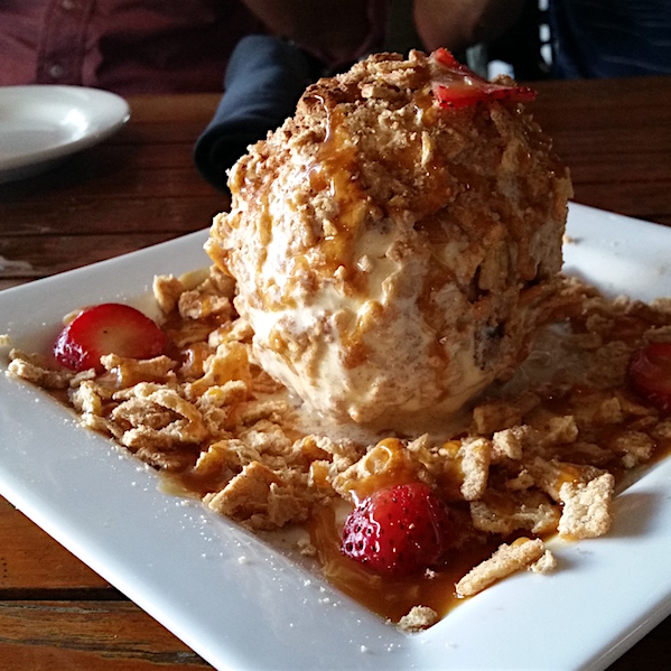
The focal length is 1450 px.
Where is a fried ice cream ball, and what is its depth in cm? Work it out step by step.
Location: (394, 243)
Opposite edges: (320, 411), (458, 75)
Size in the image = √((458 − 320)² + (411 − 75)²) = 363 px
Real size ≈ 10.4 cm
Depth = focal length × real size / size in the image = 1450 × 10.4 / 363 = 41.5 cm
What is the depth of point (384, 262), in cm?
40.4
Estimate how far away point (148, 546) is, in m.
0.351
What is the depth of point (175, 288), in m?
0.499
